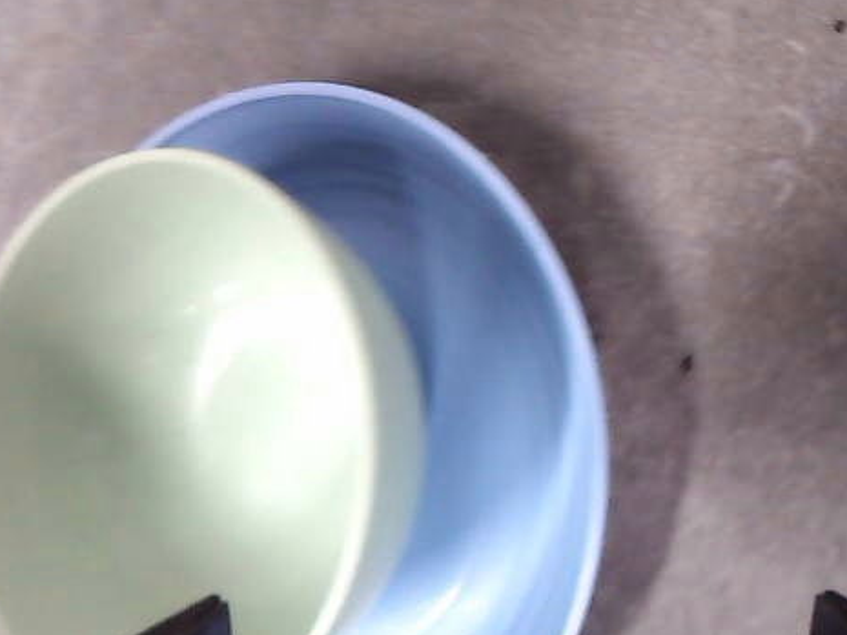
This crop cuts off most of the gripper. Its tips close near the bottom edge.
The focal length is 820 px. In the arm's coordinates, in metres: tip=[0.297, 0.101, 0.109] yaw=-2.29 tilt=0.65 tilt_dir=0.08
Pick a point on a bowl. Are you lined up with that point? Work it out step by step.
Bowl: pixel (161, 408)
Going straight down, the gripper lands at: (691, 568)
Gap right in the picture ~ -0.160 m
Gap up in the picture ~ 0.042 m
Picture right, in the arm's axes = (cos(yaw), sin(yaw)) = (cos(-2.29), sin(-2.29)) = (-0.659, -0.752)
Picture up, in the arm's axes = (-sin(yaw), cos(yaw)) = (0.752, -0.659)
Move = gap right * picture right + gap up * picture up = -0.160 * (-0.659, -0.752) + 0.042 * (0.752, -0.659) = (0.137, 0.093) m
Target = tip + move = (0.297, 0.101) + (0.137, 0.093) = (0.434, 0.194) m
Distance to move = sqrt(0.137**2 + 0.093**2) = 0.166 m
Lined up (within 0.02 m)? 0.166 >= 0.02, so no
